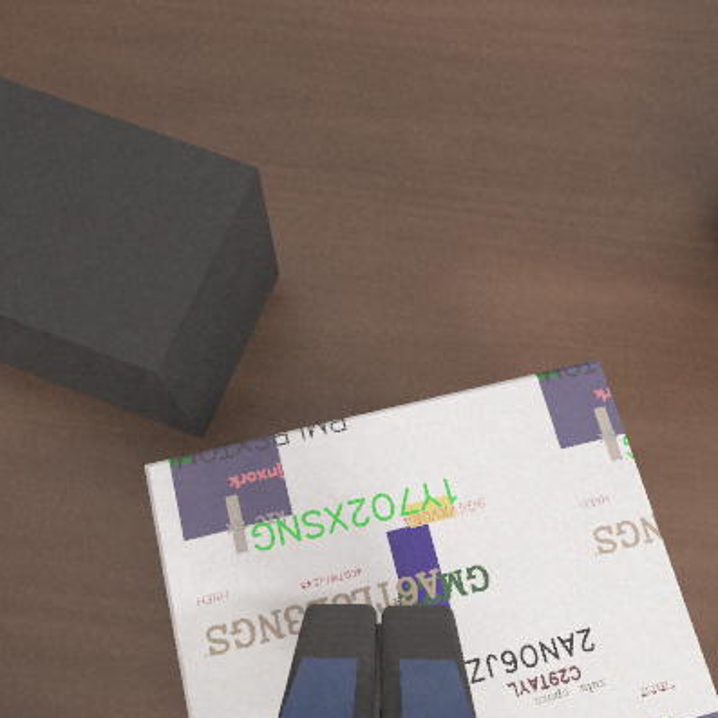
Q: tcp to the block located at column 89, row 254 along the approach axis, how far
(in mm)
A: 38
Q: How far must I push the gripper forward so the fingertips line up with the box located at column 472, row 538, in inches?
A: 0.6
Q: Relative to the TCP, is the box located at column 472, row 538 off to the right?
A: Yes.
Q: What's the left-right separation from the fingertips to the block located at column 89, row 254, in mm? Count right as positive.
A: -55
